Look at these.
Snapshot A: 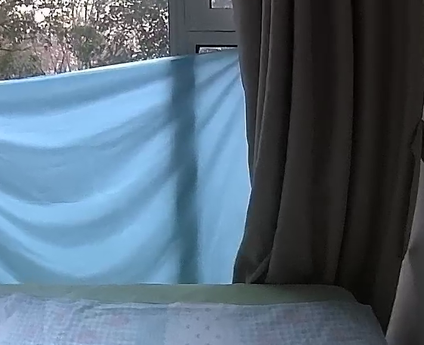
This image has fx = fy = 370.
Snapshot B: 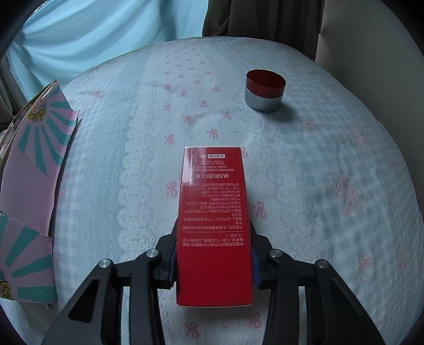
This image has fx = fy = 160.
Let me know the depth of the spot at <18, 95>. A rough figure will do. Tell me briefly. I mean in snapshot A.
About 42 inches.
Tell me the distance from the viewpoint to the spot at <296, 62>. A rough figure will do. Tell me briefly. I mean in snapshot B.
Estimated at 11 inches.
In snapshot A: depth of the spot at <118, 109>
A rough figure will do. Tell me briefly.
Roughly 43 inches from the viewpoint.
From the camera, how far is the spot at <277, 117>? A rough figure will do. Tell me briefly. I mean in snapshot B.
Looks like 7 inches.
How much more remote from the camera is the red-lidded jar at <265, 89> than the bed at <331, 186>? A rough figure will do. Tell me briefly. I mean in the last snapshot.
Looks like 1 inch.
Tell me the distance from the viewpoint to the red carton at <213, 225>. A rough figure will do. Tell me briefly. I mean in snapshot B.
3 inches, roughly.
